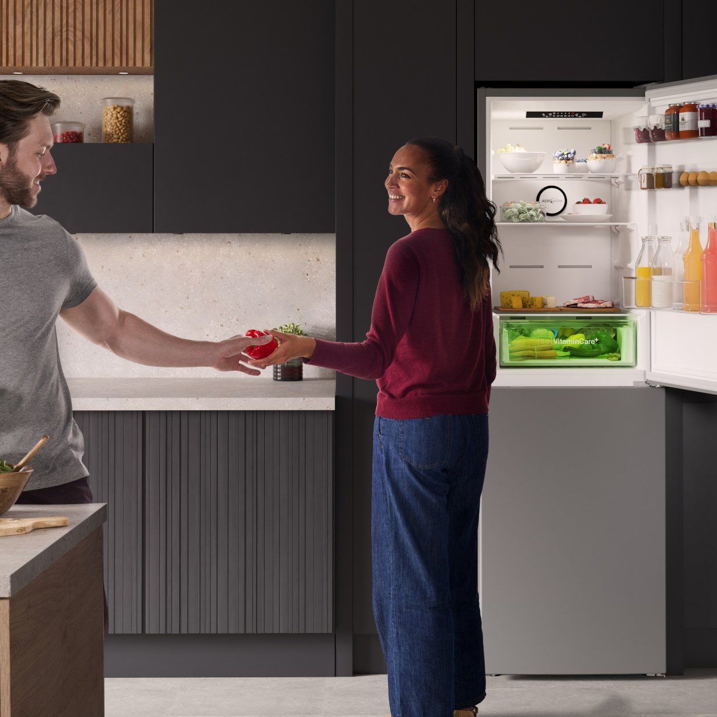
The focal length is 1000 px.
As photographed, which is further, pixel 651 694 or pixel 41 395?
pixel 651 694

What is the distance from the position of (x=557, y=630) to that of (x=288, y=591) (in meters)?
0.86

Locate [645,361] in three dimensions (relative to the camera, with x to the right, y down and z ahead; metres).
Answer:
(0.93, 0.01, 3.25)

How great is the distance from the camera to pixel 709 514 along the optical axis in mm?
3222

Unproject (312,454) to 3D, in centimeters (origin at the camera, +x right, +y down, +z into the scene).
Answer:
(-14, 30, 314)

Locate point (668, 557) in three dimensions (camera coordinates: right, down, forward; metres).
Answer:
(0.99, 0.64, 3.19)

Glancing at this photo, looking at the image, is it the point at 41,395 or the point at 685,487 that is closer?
the point at 41,395

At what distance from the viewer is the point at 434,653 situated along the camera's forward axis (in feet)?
8.35

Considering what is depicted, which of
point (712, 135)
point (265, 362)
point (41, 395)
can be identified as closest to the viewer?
point (41, 395)

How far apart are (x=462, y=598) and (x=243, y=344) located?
0.92 meters

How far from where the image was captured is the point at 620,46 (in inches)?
125

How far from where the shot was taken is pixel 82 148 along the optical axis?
3.37 m

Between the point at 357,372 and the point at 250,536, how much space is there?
92 cm

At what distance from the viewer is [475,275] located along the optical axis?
2.52 metres

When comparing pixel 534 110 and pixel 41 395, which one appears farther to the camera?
pixel 534 110

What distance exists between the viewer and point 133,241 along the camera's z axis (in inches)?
152

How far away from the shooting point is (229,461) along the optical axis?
10.3 ft

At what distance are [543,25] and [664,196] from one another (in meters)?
0.66

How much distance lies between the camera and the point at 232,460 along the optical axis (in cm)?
314

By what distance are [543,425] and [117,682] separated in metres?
1.58

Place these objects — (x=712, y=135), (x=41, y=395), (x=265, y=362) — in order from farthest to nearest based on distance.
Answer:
1. (x=712, y=135)
2. (x=265, y=362)
3. (x=41, y=395)

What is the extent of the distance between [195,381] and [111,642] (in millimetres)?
991

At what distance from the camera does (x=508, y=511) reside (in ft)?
10.3
